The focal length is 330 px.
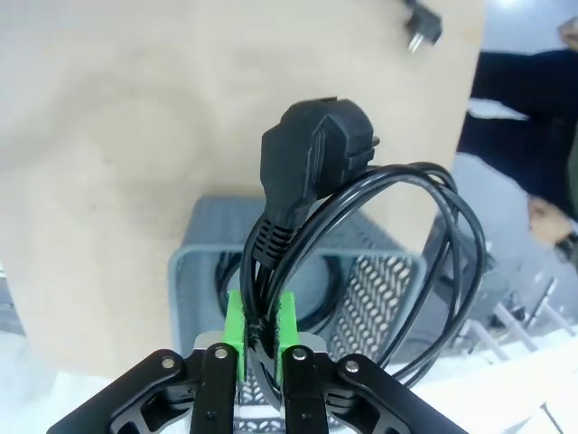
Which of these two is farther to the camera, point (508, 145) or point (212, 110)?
point (508, 145)

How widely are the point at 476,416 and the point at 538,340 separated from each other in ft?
7.516

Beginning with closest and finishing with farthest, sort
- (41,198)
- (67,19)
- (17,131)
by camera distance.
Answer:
(67,19) < (17,131) < (41,198)

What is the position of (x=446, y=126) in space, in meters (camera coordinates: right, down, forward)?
(0.191, -0.119, 0.356)

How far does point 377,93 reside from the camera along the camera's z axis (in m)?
0.327

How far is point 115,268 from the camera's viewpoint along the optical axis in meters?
0.362

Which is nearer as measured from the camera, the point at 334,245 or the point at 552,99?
the point at 334,245

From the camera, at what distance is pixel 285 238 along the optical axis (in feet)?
0.423

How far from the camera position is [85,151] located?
0.970 feet

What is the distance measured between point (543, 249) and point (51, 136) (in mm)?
2582

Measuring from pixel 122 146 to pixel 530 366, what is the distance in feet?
3.762

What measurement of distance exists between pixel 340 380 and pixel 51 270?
1.351ft

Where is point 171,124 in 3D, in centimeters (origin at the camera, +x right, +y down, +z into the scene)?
(-11.9, -10.0, 30.4)

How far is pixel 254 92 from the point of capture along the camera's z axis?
30.6cm

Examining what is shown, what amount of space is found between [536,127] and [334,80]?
0.494 m

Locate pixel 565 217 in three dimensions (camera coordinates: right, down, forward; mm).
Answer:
(504, -13, 446)

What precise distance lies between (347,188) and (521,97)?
2.328 ft

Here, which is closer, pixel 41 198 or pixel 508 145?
pixel 41 198

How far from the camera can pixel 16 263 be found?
1.084 ft

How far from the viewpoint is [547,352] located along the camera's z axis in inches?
29.53

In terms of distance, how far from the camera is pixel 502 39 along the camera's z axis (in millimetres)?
1096

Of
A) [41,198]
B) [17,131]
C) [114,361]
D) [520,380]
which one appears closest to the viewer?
[17,131]

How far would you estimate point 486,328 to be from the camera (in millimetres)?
2010
